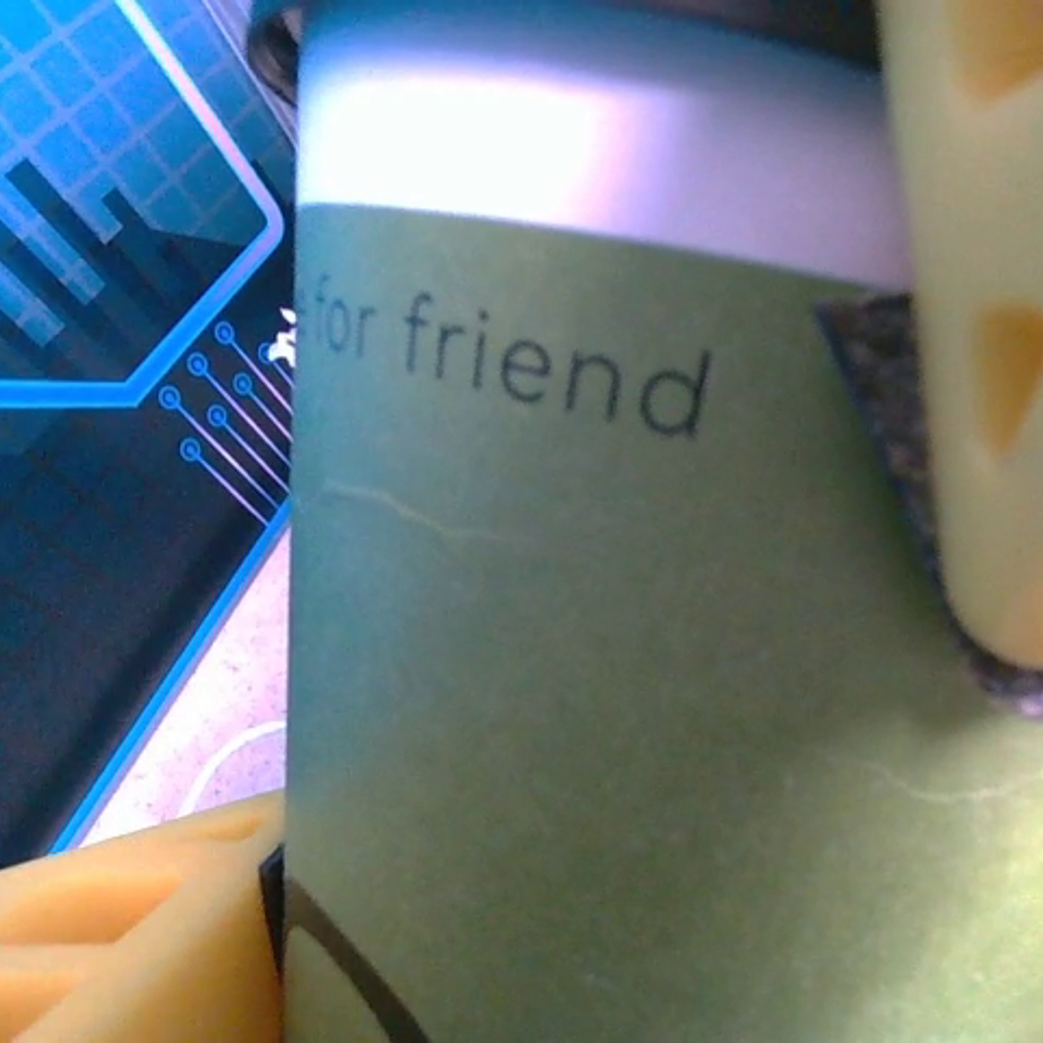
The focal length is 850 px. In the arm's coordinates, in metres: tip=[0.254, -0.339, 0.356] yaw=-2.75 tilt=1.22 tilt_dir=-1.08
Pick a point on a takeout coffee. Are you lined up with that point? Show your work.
Takeout coffee: pixel (670, 718)
Where the gripper would land if lowered straight down: (658, 831)
Gap right in the picture ≈ 0.015 m
Gap up in the picture ≈ -0.014 m, after correcting for the viewing angle (in raw pixels, the point is above the landing spot)
Picture right, in the arm's axes = (cos(yaw), sin(yaw)) = (cos(-2.75), sin(-2.75)) = (-0.924, -0.382)
Picture up, in the arm's axes = (-sin(yaw), cos(yaw)) = (0.382, -0.924)
Move = gap right · picture right + gap up · picture up = 0.015 · (-0.924, -0.382) + (-0.014) · (0.382, -0.924) = (-0.019, 0.007) m
Goal = tip + move = (0.254, -0.339) + (-0.019, 0.007) = (0.235, -0.332) m
Length of the move = √((-0.019)² + 0.007²) = 0.02025 m
Lined up (within 0.02 m)? 0.02025 ≥ 0.02, so no
